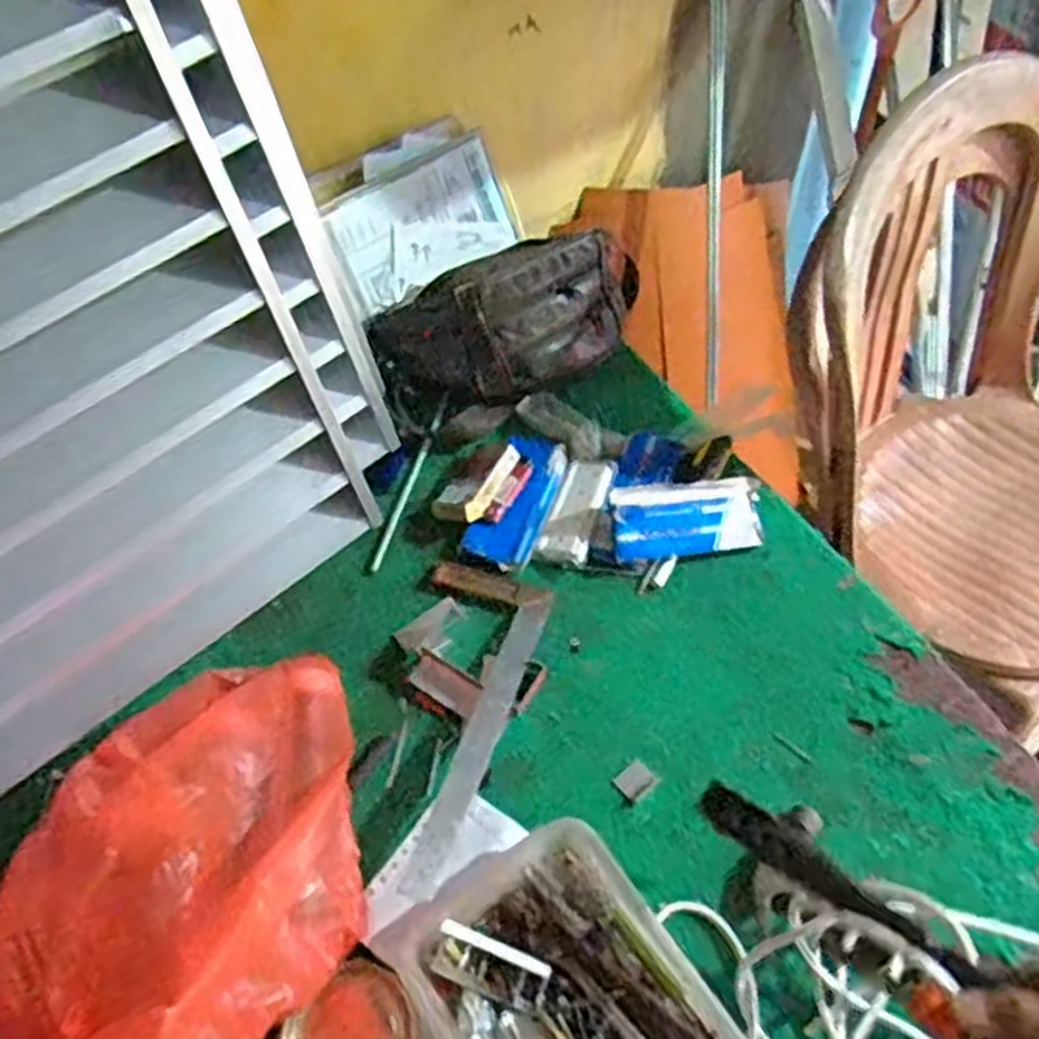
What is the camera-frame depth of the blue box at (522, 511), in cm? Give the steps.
Edge pixels: (547, 440), (488, 564)
Real size across the view ≈ 13.3 cm
Apparent size = √((547 − 488)² + (564 − 440)²) = 137 px
Focal length ≈ 920 px
Distance = focal length × real size / apparent size = 920 × 13.3 / 137 = 89.3 cm
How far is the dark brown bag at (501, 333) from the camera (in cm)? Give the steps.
Edge pixels: (380, 375), (639, 276)
Real size across the view ≈ 28.7 cm
Apparent size = √((639 − 380)² + (375 − 276)²) = 277 px
Distance = focal length × real size / apparent size = 920 × 28.7 / 277 = 95.3 cm
